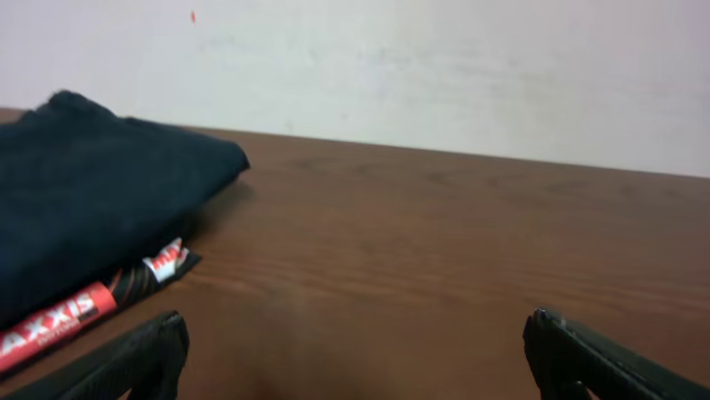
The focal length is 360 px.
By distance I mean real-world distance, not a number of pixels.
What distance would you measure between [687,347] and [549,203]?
0.235 meters

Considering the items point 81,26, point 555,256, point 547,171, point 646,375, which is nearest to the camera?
point 646,375

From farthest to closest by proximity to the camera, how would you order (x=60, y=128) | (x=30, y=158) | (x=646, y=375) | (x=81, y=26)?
1. (x=81, y=26)
2. (x=60, y=128)
3. (x=30, y=158)
4. (x=646, y=375)

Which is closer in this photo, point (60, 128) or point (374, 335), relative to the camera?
point (374, 335)

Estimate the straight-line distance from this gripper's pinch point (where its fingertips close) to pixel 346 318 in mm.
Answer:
215

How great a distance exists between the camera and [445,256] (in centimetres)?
38.8

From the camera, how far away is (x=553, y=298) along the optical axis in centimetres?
35.2

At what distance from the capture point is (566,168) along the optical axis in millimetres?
641

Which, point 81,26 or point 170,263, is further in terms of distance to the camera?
point 81,26

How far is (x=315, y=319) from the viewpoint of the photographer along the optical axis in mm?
296

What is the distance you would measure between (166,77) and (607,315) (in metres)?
0.643

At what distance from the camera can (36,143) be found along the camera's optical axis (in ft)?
1.003

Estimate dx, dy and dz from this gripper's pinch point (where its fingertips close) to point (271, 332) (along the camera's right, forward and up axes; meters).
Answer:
(-0.067, 0.185, -0.069)

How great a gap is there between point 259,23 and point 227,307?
40.8cm

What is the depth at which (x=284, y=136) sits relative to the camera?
0.604 metres

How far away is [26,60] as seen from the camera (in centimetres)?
52.4

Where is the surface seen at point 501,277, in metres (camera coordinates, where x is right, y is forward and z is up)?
(0.147, 0.369, -0.079)

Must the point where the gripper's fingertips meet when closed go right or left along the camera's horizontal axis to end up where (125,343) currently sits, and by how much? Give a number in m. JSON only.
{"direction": "left", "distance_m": 0.046}

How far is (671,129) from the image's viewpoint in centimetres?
63.7

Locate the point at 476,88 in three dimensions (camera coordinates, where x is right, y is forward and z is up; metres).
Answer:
(0.191, 0.581, 0.181)

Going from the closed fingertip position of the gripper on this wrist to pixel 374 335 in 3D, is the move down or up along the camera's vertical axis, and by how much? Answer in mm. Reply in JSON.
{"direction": "down", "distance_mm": 74}

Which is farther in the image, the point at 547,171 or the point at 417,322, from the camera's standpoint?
the point at 547,171

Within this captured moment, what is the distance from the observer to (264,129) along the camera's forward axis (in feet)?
1.960

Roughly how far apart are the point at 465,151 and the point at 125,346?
62.5 cm

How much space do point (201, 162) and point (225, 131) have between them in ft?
0.918

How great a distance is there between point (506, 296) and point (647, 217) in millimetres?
337

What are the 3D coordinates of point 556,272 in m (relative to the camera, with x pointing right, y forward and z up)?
(0.213, 0.386, -0.078)
